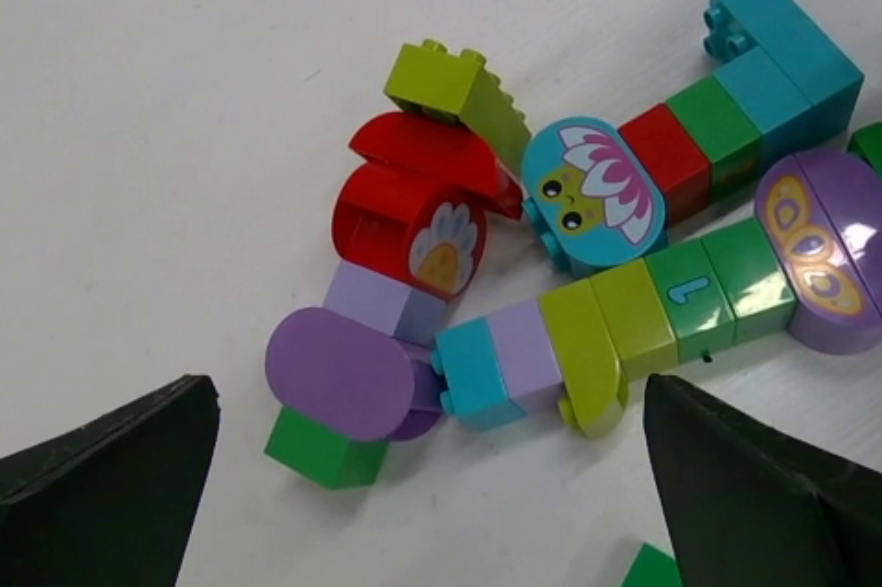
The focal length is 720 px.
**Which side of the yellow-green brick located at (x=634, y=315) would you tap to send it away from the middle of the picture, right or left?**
left

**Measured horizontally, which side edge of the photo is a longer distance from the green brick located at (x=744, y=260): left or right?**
left

